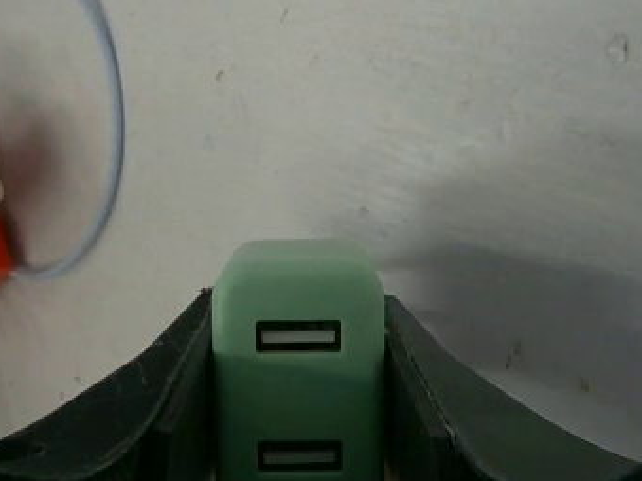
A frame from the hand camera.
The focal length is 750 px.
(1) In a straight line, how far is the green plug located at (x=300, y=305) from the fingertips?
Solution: Approximately 0.039 m.
